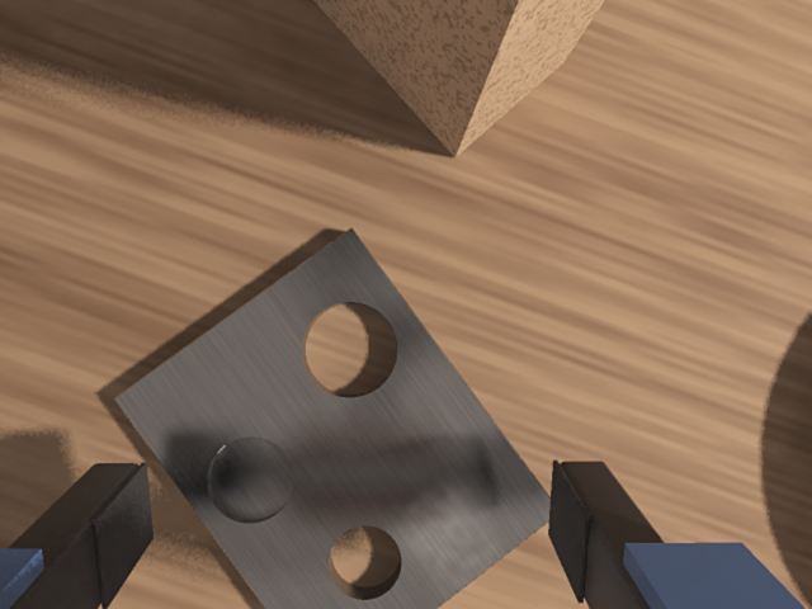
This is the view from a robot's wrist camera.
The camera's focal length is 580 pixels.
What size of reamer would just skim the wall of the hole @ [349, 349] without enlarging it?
~0.03 m
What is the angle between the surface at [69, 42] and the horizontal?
~0 deg
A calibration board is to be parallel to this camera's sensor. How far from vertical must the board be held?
~86 deg
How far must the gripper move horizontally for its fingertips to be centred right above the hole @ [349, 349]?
~0.04 m
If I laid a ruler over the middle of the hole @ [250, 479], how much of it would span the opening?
~0.03 m
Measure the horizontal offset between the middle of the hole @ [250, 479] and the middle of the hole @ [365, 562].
~0.04 m
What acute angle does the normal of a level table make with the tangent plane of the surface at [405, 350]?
~90 deg
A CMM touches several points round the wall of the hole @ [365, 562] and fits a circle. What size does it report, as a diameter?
~0.02 m
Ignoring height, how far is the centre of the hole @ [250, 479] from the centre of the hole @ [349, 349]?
~0.05 m
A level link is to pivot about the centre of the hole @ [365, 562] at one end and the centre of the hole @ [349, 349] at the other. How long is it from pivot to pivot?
~0.07 m
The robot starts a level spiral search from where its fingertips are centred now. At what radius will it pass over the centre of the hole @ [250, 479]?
~0.03 m
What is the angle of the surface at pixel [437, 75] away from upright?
~0 deg
